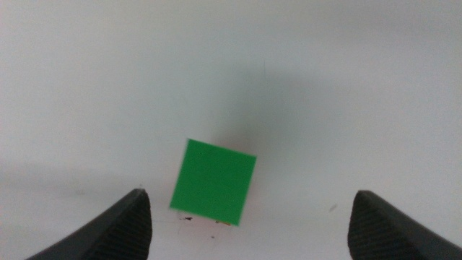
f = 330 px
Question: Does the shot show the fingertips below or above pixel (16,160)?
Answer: Below.

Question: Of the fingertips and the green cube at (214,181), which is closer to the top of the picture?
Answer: The green cube at (214,181).

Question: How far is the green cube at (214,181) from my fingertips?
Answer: About 0.083 meters.

